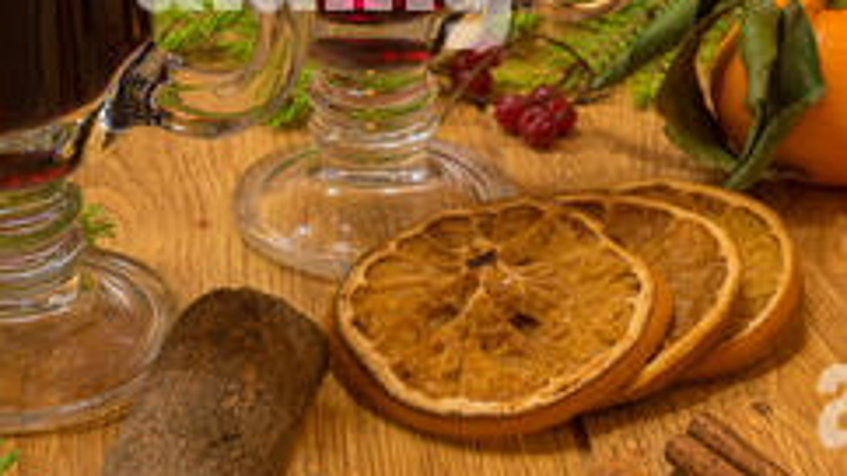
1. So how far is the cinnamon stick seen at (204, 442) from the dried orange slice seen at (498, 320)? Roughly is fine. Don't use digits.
Sixty-nine millimetres.
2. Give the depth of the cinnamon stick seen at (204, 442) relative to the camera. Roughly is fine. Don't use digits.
Four hundred ninety-five millimetres.
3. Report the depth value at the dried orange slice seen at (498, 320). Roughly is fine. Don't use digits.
Five hundred thirty-two millimetres.
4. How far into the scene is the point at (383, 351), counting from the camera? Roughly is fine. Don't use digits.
Five hundred twenty-nine millimetres.
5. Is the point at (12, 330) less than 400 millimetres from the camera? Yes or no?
No.
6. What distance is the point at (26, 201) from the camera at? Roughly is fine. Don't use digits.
Five hundred forty-six millimetres.
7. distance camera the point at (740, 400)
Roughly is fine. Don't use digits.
Five hundred twenty-eight millimetres.
